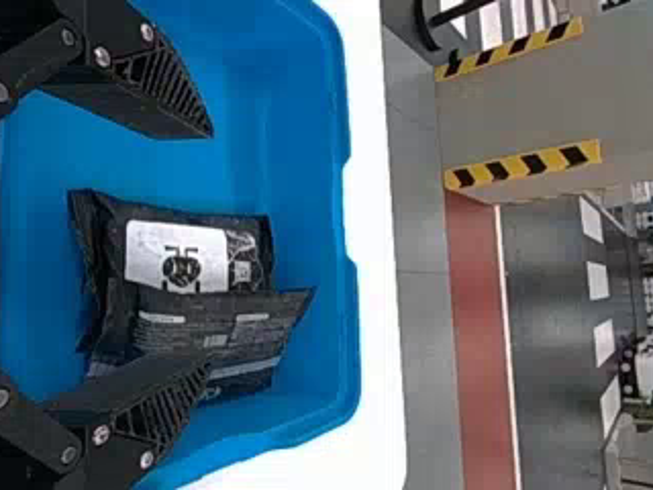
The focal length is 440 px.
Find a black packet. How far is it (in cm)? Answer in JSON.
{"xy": [172, 250], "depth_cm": 26.6}
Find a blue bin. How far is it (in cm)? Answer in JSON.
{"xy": [260, 47], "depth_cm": 36.4}
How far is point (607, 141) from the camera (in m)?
2.02
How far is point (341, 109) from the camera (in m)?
0.37
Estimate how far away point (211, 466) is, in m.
0.24
